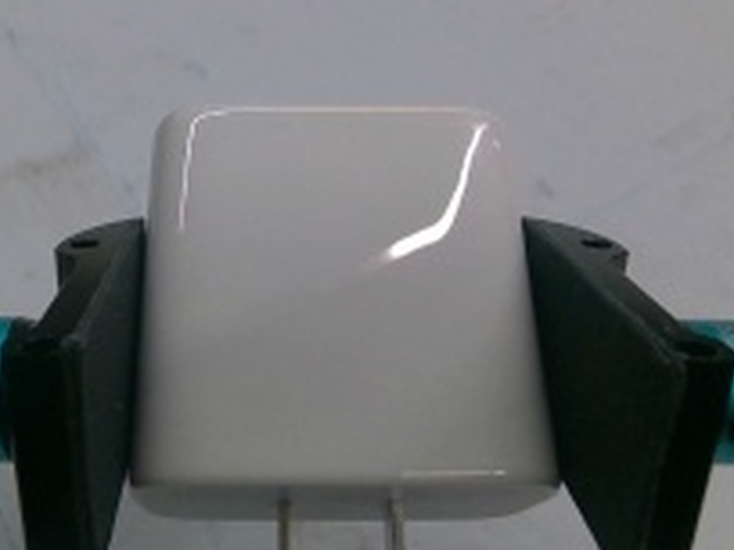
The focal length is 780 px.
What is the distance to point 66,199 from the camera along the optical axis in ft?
0.578

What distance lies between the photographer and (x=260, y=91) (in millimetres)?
206

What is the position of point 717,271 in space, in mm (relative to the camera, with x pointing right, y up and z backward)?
(81, 1, -194)

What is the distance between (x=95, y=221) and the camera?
0.568 ft

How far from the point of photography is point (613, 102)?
8.74 inches

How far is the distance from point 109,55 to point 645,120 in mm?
146

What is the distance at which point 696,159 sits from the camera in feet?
0.702

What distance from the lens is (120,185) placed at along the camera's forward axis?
18.2 centimetres

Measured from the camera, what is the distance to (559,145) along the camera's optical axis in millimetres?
210

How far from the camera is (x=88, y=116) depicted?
7.56 inches

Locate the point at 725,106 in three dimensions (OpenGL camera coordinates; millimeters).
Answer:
(97, 46, -228)

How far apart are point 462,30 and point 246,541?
0.513ft

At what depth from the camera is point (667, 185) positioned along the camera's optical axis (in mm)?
208

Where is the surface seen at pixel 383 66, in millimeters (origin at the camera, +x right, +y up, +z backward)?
(4, 57, -217)

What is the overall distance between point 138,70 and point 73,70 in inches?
0.68
